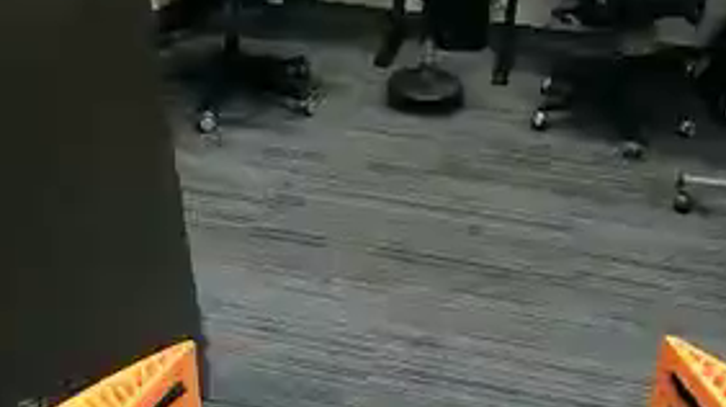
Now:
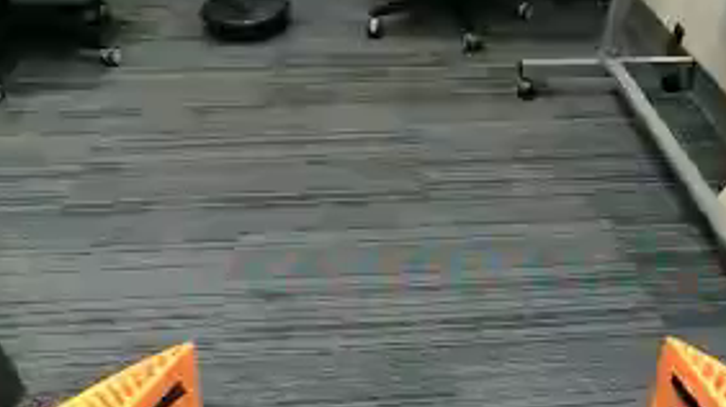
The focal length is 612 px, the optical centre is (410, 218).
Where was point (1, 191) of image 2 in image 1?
[205, 204]
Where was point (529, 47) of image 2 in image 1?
[688, 164]
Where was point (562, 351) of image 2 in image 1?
out of view
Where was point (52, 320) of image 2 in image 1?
[234, 321]
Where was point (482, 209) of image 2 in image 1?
[628, 307]
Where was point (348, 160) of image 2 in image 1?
[503, 236]
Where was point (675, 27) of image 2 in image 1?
out of view
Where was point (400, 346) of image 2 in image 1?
out of view
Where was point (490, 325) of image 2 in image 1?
out of view
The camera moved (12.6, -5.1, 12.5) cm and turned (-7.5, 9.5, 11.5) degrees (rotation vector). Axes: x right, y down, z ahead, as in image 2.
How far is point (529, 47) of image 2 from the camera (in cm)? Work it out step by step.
Same point in image 1: (688, 164)
Lens distortion: small
Without the rotation = (688, 164) rotated by (7.5, -9.5, -11.5) degrees = (556, 44)
Disparity in x = 556 - 529 = 27 px
Pixels from centre = 556 - 410 = 146 px
Depth = (focal length · move right - pixels from centre · move ahead) / disparity = (612 · 12.6 - 146 · 12.5) / 27 = (7711.2 - 1825) / 27 = 5886.2 / 27 = 218.0 cm
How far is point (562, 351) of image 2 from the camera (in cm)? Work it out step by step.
Same point in image 1: out of view, so can't triangulate
Depth by eye ≈ 120.4 cm
